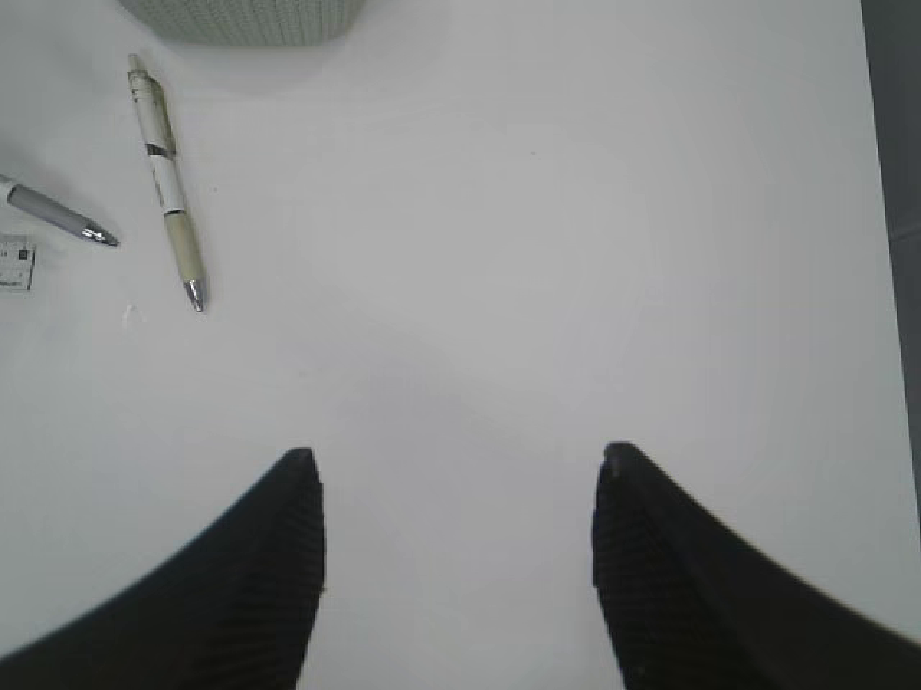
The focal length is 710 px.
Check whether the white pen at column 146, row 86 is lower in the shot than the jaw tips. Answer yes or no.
no
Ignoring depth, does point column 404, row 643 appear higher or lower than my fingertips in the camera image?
lower
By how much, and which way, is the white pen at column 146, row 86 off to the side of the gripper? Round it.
left: 17 cm
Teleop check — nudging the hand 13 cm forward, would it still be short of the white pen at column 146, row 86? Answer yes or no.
yes
